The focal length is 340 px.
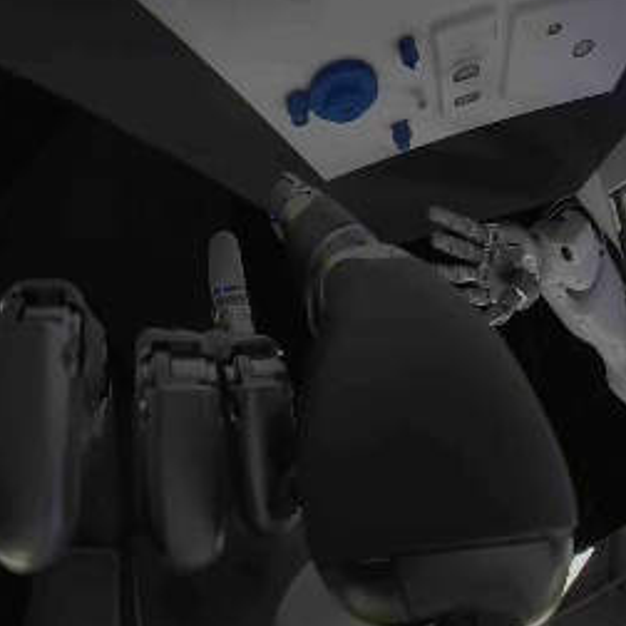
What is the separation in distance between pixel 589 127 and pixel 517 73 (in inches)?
8.99

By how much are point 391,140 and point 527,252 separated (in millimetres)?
220

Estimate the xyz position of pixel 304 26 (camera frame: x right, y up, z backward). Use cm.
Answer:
(-0.5, 16.2, -20.1)

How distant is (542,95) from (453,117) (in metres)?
0.105

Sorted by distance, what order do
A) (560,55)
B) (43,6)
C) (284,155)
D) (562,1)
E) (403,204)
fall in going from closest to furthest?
(43,6)
(562,1)
(560,55)
(284,155)
(403,204)

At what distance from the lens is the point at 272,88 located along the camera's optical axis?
0.833 ft

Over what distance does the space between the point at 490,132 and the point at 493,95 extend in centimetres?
8.3

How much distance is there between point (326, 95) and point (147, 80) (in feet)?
0.480

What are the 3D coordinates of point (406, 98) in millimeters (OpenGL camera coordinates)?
(92, 167, -291)

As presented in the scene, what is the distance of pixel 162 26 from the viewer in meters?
0.177

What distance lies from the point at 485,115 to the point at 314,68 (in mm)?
211

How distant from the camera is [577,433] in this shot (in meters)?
1.040

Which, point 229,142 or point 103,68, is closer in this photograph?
point 103,68

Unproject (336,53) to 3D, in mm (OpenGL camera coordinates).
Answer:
(19, 162, -229)

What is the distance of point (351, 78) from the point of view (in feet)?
0.789

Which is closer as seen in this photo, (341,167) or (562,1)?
(562,1)

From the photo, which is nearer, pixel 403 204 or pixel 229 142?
pixel 229 142

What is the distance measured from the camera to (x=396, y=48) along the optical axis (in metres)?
0.230

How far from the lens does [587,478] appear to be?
999 mm

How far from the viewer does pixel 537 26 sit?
0.632 feet

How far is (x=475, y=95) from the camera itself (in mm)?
277

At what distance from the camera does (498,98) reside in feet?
0.959

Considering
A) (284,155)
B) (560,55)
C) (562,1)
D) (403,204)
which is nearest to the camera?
(562,1)
